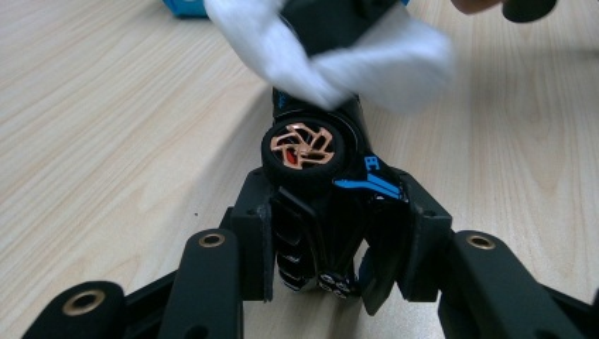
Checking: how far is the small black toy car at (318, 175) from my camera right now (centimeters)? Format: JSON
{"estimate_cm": 7.8}
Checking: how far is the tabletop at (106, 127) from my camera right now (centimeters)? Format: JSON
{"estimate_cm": 18.1}
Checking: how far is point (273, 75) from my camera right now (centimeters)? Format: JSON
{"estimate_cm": 7.9}
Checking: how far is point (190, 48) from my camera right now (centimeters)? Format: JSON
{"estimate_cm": 23.6}
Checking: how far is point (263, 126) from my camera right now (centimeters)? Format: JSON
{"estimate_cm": 18.0}
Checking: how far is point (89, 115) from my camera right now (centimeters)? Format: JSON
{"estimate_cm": 18.9}
